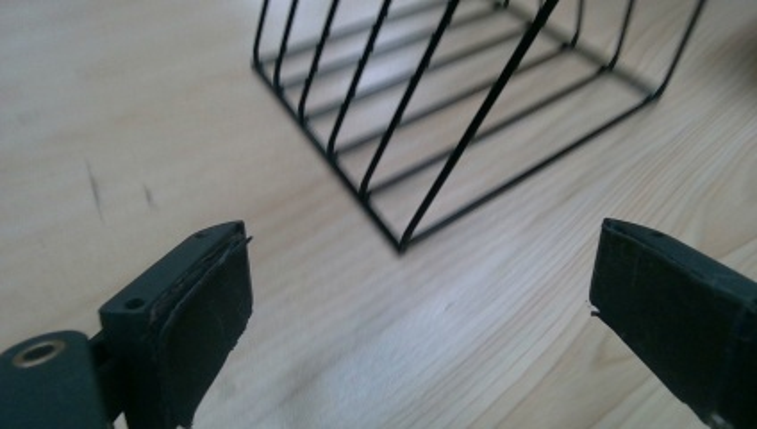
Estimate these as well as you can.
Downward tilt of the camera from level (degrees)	54
